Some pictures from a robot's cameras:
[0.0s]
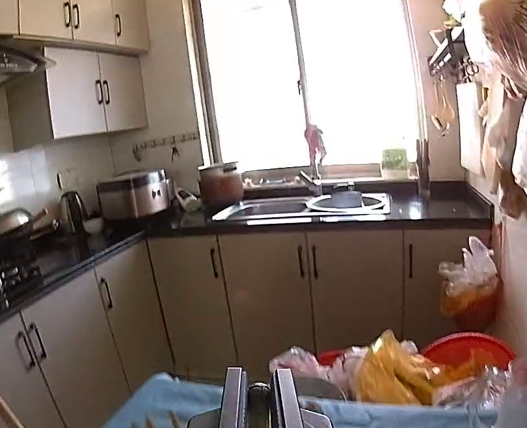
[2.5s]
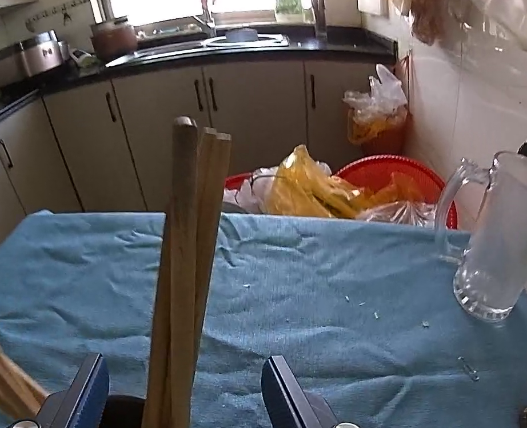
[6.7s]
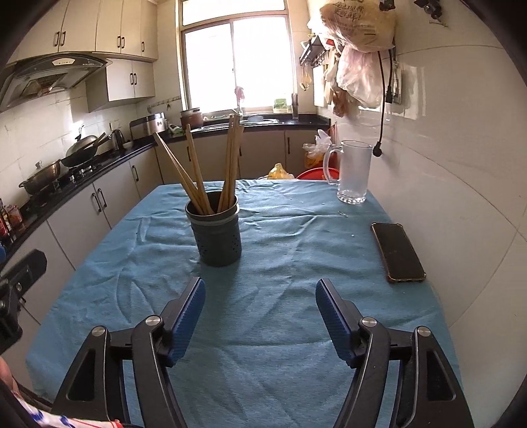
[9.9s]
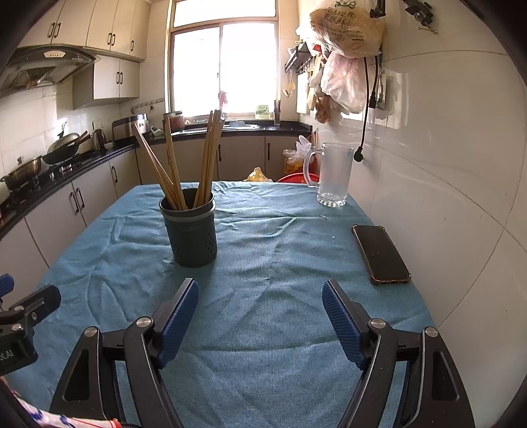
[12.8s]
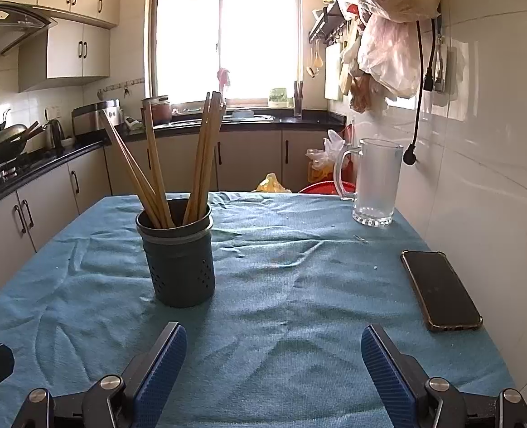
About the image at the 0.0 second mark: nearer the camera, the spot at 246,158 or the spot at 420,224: The spot at 420,224
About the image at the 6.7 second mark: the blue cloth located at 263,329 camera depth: 0.8 feet
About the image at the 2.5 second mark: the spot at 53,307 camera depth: 1.0 feet
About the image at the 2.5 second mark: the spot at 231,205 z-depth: 2.6 feet
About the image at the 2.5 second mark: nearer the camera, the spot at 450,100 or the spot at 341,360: The spot at 341,360
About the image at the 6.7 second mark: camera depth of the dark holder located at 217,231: 0.9 feet
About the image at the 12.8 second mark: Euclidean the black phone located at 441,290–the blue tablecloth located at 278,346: 0.7 feet
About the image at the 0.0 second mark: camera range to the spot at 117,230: 5.9 feet
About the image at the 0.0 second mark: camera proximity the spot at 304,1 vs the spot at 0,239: The spot at 0,239
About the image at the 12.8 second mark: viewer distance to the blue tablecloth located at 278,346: 0.8 feet
